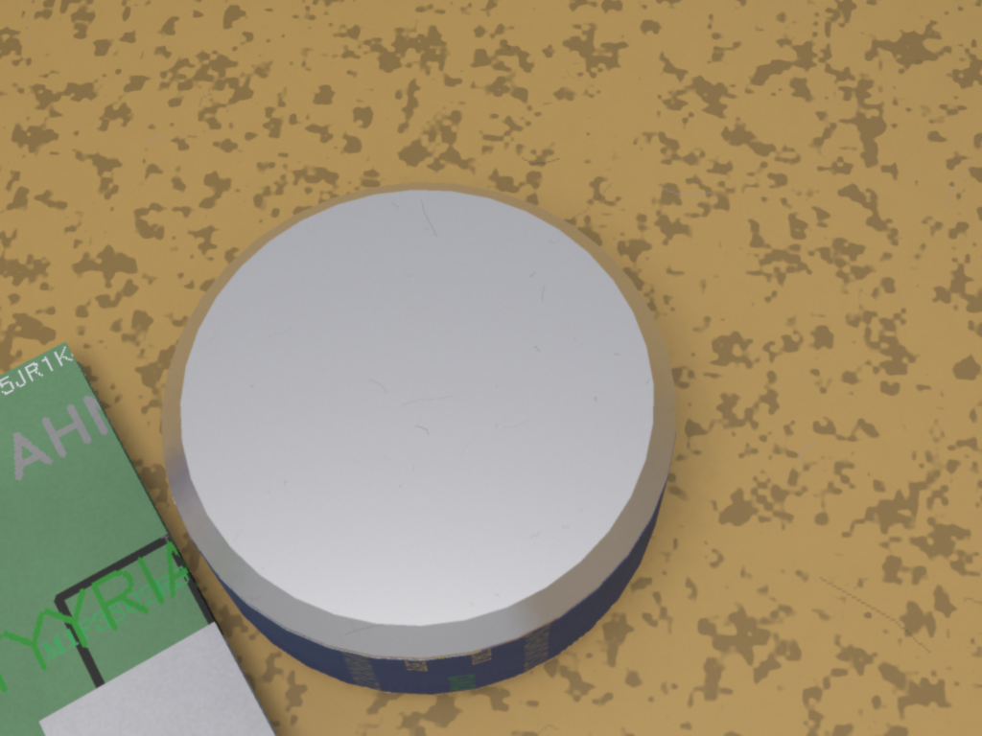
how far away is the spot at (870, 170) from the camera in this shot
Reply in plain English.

It's roughly 29.8 centimetres from the lens.

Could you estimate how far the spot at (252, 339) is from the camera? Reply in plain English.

Estimated at 24.6 centimetres.

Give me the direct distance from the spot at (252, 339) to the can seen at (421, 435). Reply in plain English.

I'd say 3.3 centimetres.

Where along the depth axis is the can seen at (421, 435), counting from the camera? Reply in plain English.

The depth is 23.9 centimetres.

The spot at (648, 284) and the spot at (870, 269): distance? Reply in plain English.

Around 4.3 centimetres, point to point.

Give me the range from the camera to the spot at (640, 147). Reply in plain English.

I'd estimate 30.2 centimetres.

